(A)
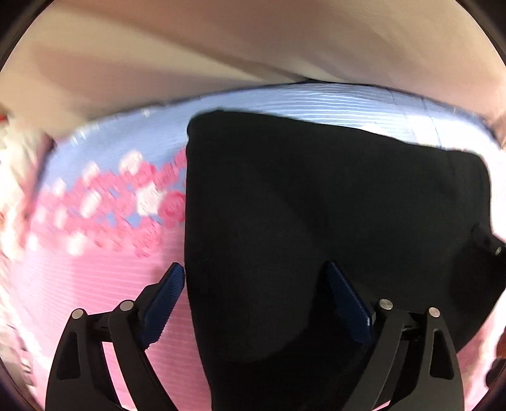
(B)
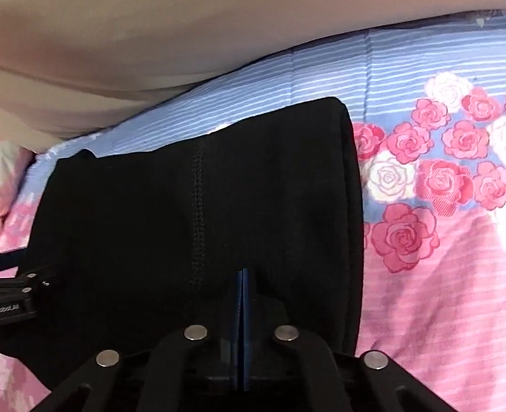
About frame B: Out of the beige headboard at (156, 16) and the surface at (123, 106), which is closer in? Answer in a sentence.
From the camera's viewpoint, the closer of the beige headboard at (156, 16) and the surface at (123, 106) is the beige headboard at (156, 16).
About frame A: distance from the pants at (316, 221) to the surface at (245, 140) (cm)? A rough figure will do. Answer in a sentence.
The distance of the pants at (316, 221) from the surface at (245, 140) is about 9 centimeters.
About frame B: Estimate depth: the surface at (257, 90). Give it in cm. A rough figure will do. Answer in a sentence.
From where the picture was taken, the surface at (257, 90) is about 26 centimeters away.
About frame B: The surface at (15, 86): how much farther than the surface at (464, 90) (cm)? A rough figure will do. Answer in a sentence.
The difference in camera distance, the surface at (15, 86) minus the surface at (464, 90), is 13 centimeters.
